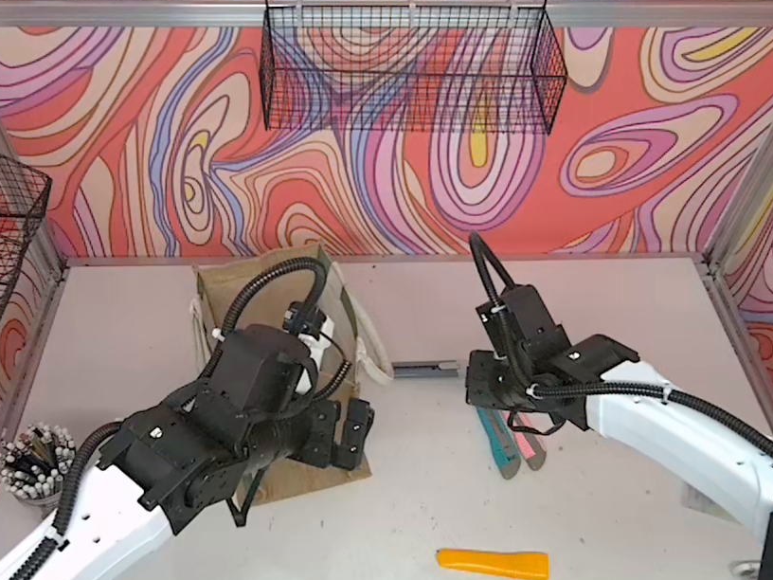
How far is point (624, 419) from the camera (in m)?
0.582
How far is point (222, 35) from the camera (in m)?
0.961
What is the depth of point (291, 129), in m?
1.079
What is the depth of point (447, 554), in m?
0.898
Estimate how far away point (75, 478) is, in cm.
47.1
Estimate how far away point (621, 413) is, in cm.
58.2
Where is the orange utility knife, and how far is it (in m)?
(505, 565), 0.881 m
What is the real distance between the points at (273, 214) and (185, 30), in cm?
33.6
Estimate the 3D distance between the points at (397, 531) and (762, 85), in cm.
82.7
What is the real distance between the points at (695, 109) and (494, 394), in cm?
60.1
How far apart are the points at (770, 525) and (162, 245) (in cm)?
103.9
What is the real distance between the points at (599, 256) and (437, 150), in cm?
38.6
